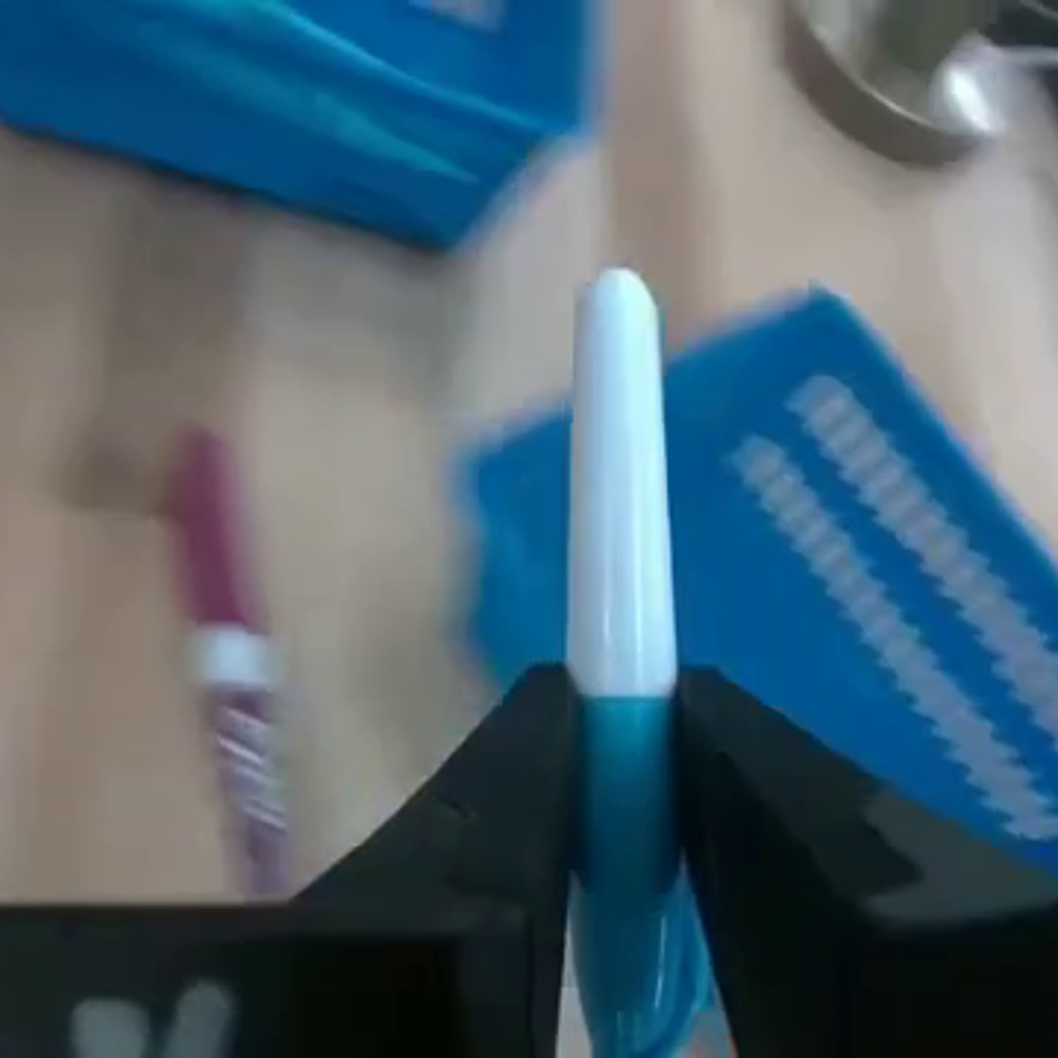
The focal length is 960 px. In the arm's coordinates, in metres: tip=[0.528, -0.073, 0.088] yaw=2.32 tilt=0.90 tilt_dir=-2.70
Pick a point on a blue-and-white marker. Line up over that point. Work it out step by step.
Blue-and-white marker: at (612, 530)
Where the gripper would land: (622, 696)
Offset right in the picture ≈ -0.001 m
Offset up in the picture ≈ 0.020 m
Picture right, in the arm's axes = (cos(yaw), sin(yaw)) = (cos(2.32), sin(2.32)) = (-0.681, 0.732)
Picture up, in the arm's axes = (-sin(yaw), cos(yaw)) = (-0.732, -0.681)
Move = offset right × picture right + offset up × picture up = -0.001 × (-0.681, 0.732) + 0.020 × (-0.732, -0.681) = (-0.014, -0.014) m
Goal = tip + move = (0.528, -0.073) + (-0.014, -0.014) = (0.514, -0.087) m
Length of the move = √((-0.014)² + (-0.014)²) = 0.01980 m
Lined up before the move (within 0.02 m)? 0.01980 < 0.02, so yes
